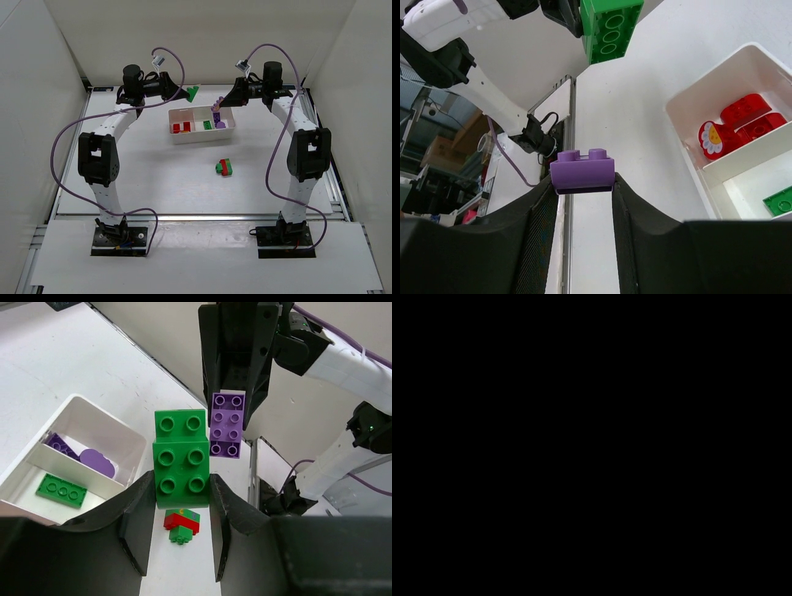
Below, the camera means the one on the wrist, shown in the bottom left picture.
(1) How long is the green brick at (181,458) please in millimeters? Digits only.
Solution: 61
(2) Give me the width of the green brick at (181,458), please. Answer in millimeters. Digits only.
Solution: 33
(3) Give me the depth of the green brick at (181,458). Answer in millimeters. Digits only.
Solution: 144
